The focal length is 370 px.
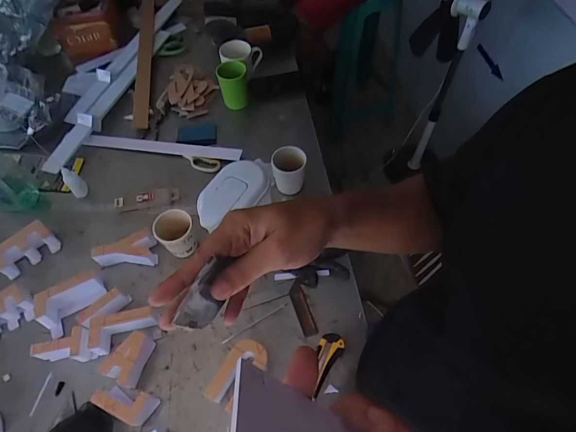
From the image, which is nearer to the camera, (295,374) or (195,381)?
(295,374)

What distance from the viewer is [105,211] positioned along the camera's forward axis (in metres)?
0.860

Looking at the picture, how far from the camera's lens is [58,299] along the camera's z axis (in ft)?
2.343

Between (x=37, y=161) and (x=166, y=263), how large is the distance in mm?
540

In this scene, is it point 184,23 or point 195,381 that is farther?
point 184,23

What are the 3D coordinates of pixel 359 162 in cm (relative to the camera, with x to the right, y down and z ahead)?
(35.7, -26.9, 185.9)

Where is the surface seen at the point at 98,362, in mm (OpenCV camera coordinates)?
(-343, 266, 672)

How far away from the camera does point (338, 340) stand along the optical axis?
656 millimetres

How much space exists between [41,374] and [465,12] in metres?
1.417

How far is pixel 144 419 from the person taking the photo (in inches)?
23.71

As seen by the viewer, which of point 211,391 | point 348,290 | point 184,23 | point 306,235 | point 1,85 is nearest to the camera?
point 306,235

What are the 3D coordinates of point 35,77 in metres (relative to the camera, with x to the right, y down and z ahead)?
(-0.778, -0.426, 1.143)

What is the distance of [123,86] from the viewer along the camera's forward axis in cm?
106.0

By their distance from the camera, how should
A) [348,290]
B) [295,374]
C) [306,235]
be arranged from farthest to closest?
[348,290], [306,235], [295,374]

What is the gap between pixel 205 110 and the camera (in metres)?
1.039

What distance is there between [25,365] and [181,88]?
2.534 feet

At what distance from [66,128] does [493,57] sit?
1.453m

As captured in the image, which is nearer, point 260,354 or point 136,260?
point 260,354

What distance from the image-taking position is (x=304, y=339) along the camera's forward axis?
683 mm

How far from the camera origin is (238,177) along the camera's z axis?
0.651 m

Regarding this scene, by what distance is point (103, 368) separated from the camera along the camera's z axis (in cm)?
62.6

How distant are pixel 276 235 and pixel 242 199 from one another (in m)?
0.351

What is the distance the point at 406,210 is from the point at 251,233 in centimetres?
19.8
